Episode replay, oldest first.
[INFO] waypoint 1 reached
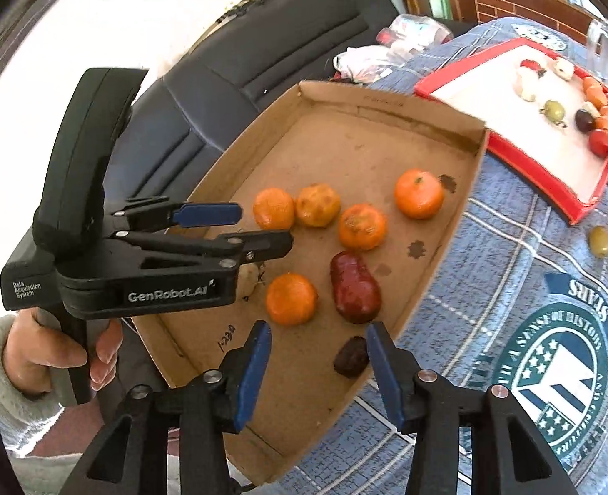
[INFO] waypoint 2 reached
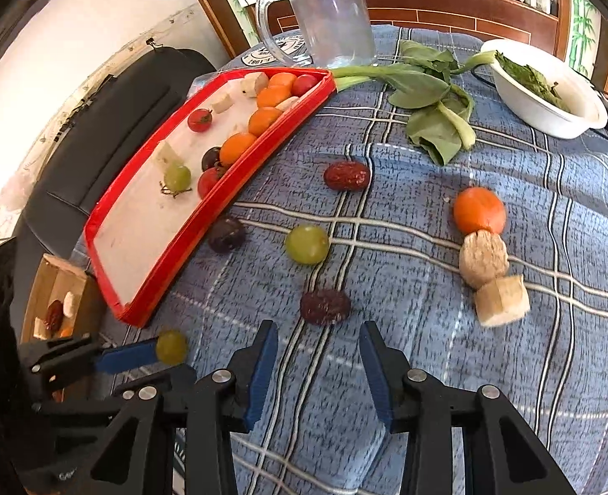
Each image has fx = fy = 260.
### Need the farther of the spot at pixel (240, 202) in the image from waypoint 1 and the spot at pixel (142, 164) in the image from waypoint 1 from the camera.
The spot at pixel (142, 164) in the image from waypoint 1.

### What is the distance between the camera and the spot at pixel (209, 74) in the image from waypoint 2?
Close to 29.5 inches.

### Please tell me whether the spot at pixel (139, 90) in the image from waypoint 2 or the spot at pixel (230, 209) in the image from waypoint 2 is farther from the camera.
The spot at pixel (139, 90) in the image from waypoint 2 is deeper.

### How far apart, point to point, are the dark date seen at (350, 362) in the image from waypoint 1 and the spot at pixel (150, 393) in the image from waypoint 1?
~4.4 inches

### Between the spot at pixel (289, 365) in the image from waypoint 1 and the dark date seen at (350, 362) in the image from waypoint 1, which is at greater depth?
The farther one is the spot at pixel (289, 365) in the image from waypoint 1.

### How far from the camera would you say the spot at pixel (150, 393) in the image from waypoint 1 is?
About 2.4 inches from the camera.

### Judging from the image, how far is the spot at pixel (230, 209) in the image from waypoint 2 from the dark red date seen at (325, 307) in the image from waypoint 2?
About 4.7 inches.

